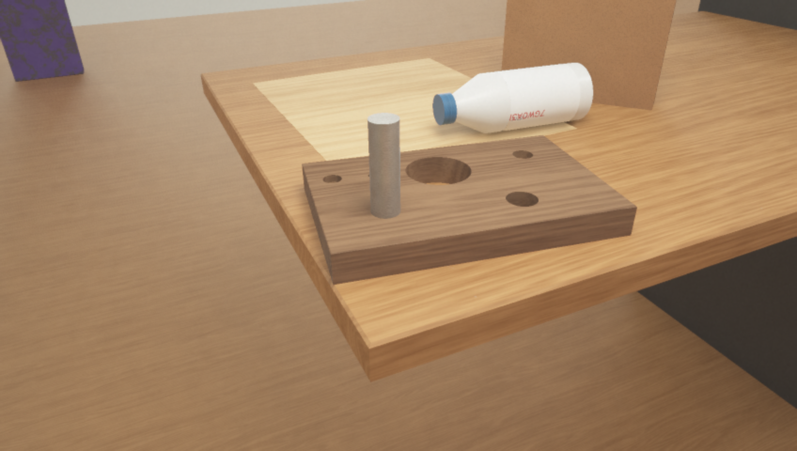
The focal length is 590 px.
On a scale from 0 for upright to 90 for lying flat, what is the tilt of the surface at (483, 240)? ~0°.
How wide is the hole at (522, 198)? ~2.3 centimeters.
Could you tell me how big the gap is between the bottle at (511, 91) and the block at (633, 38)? ~4.0 centimeters.
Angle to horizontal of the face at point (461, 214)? ~0°.
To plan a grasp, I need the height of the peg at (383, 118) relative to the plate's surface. ~6.8 centimeters.
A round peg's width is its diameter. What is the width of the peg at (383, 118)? ~2.1 centimeters.
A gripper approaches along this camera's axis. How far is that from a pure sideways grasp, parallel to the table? ~30°.
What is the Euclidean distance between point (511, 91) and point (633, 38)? ~17.0 centimeters.
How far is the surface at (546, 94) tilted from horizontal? ~67°.
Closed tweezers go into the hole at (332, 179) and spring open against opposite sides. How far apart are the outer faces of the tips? ~1.5 centimeters.
